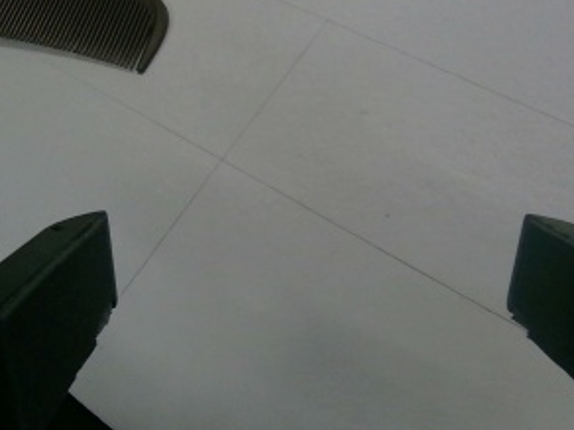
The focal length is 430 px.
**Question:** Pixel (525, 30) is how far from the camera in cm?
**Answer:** 20.9

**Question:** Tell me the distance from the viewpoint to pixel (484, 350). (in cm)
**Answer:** 16.0

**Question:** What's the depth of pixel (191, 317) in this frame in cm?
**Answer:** 16.5

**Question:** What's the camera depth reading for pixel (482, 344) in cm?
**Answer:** 16.0

